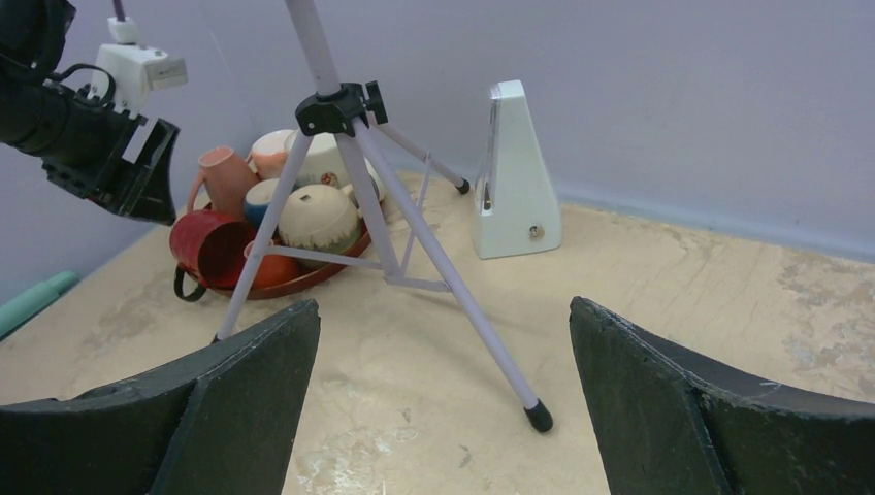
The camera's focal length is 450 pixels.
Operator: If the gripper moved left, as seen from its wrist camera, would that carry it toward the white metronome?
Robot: no
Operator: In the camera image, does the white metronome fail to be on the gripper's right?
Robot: no
